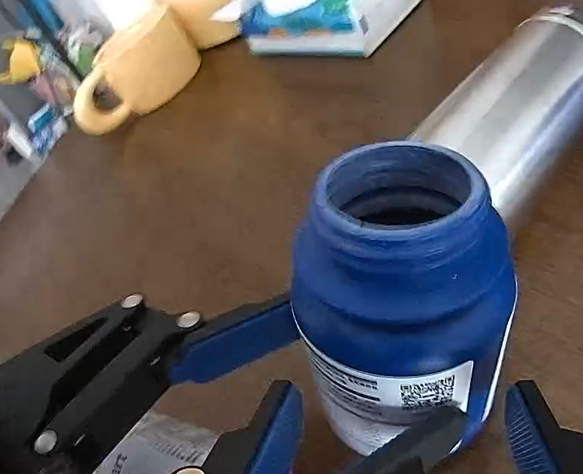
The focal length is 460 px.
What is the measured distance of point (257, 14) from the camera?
13.86 inches

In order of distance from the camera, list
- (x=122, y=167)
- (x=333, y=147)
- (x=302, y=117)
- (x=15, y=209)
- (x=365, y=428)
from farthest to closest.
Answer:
(x=15, y=209) → (x=122, y=167) → (x=302, y=117) → (x=333, y=147) → (x=365, y=428)

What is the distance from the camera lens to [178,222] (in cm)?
31.3

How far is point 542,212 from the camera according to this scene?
19.2cm

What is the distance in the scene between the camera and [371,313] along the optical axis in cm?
9.9

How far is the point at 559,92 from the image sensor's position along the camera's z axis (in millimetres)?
164

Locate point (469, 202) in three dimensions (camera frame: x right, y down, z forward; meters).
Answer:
(0.039, -0.008, 0.095)

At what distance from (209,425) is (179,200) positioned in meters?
0.169

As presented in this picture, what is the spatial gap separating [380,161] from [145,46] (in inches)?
14.58

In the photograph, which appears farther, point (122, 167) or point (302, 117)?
point (122, 167)

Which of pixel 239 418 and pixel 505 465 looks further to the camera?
pixel 239 418

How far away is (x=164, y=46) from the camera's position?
417 mm

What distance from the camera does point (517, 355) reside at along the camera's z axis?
162 mm

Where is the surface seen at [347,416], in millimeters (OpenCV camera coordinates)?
(15, 52, 127)

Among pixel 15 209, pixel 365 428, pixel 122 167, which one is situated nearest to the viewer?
pixel 365 428

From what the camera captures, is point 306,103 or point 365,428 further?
point 306,103

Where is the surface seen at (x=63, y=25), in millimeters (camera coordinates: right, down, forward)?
(-1178, -1020, 1898)

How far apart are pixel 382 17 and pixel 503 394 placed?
0.942ft

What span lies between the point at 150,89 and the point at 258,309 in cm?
35.7

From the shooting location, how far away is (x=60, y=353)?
14.3 cm

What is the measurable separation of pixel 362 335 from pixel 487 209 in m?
0.041

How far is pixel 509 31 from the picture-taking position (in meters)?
0.283

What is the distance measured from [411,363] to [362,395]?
0.020 metres
